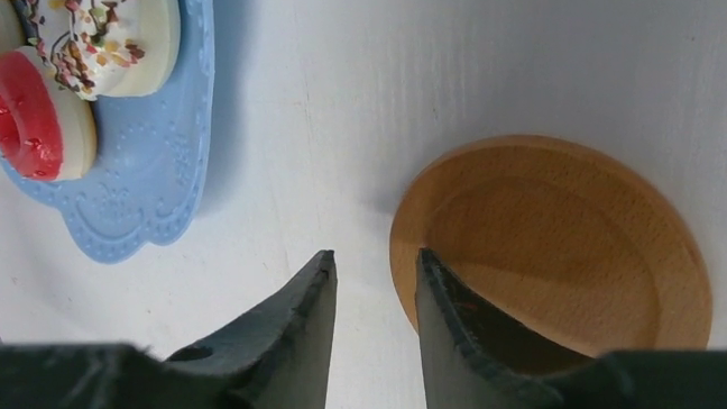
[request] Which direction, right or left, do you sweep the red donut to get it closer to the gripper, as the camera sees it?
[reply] right
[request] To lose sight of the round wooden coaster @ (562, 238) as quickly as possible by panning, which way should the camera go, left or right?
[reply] left
